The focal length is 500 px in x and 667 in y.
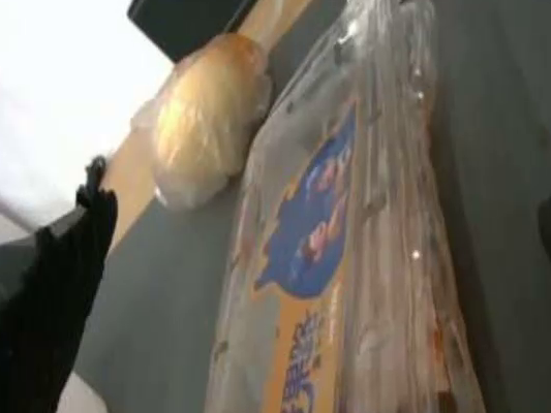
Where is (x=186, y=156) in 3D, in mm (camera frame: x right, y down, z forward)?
(-56, -24, 320)

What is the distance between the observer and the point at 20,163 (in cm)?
87.4

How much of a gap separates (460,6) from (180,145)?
0.573 ft

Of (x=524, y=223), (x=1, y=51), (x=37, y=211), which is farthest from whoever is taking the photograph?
(x=37, y=211)

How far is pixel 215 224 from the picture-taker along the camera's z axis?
0.338 m

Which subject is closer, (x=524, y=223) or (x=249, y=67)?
(x=524, y=223)

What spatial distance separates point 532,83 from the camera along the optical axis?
18.2cm

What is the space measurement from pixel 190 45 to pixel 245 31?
0.235ft

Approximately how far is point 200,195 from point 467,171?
0.194 m

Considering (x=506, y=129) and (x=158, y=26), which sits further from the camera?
(x=158, y=26)

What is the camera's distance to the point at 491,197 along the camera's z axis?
0.174m

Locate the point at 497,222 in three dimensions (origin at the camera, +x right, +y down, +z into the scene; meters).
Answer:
(0.075, 0.004, 0.168)

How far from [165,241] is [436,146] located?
9.81 inches

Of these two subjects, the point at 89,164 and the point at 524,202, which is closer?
the point at 524,202

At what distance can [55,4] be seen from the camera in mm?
705

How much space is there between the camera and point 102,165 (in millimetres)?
842

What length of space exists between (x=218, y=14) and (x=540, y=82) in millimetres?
382

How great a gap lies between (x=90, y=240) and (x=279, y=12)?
0.341 metres

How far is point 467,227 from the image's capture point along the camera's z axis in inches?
6.95

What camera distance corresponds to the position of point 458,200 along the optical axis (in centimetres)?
18.5

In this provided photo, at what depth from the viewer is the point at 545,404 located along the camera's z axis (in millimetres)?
132

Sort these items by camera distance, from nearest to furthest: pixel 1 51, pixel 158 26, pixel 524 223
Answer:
pixel 524 223, pixel 158 26, pixel 1 51

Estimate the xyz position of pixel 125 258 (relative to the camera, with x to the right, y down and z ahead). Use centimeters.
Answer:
(-13.7, 3.6, 46.4)
